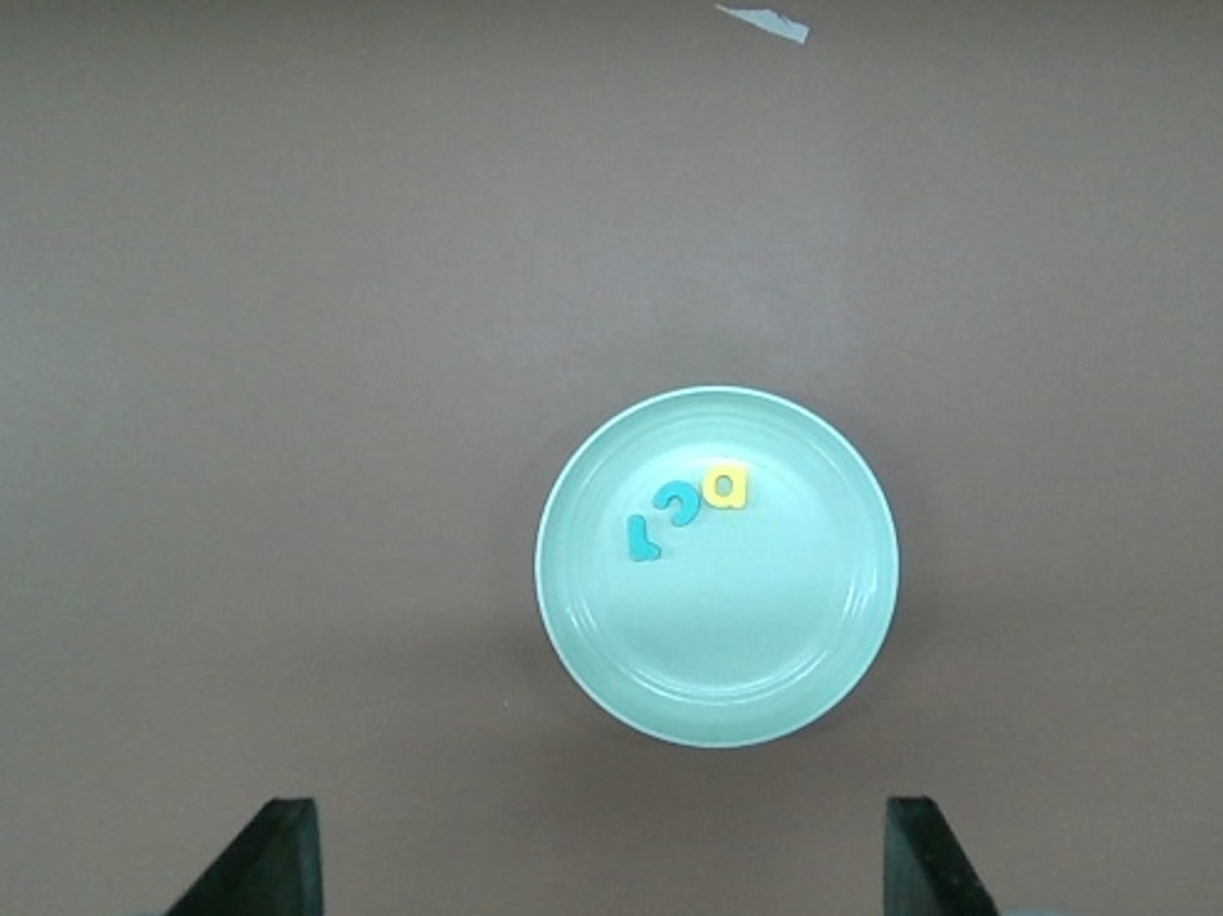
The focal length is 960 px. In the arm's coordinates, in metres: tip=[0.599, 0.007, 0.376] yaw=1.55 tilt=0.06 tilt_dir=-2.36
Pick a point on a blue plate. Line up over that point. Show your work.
Blue plate: at (716, 533)
Spot straight below the gripper: (676, 533)
Offset right in the picture ≈ 0.023 m
Offset up in the picture ≈ -0.001 m
Picture right, in the arm's axes = (cos(yaw), sin(yaw)) = (cos(1.55), sin(1.55)) = (0.021, 1.000)
Picture up, in the arm's axes = (-sin(yaw), cos(yaw)) = (-1.000, 0.021)
Move = offset right * picture right + offset up * picture up = 0.023 * (0.021, 1.000) + (-0.001) * (-1.000, 0.021) = (0.001, 0.023) m
New position = tip + move = (0.599, 0.007) + (0.001, 0.023) = (0.600, 0.030) m
Distance to move = sqrt(0.001^2 + 0.023^2) = 0.023 m
Lined up to begin with (within 0.02 m)? 0.023 >= 0.02, so no
